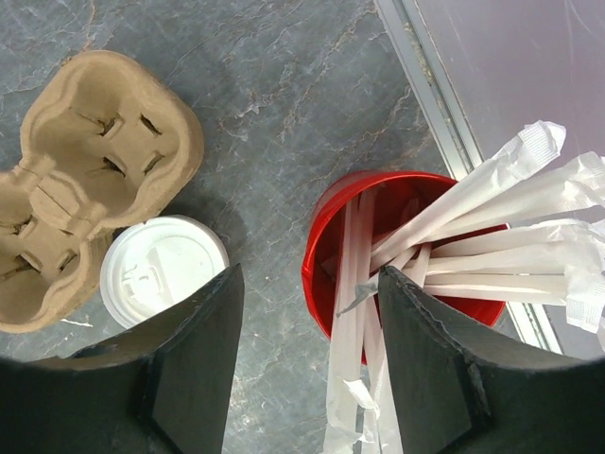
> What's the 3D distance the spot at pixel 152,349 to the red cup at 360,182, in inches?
~6.3 inches
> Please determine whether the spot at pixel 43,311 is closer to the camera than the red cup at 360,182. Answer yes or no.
No
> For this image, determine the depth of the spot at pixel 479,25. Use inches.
~11.0 inches
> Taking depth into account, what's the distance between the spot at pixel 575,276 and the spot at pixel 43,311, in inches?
~13.1 inches
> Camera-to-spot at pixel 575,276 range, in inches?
~5.9 inches
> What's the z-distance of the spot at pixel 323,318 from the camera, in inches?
~8.3 inches
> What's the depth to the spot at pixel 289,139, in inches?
~13.7 inches
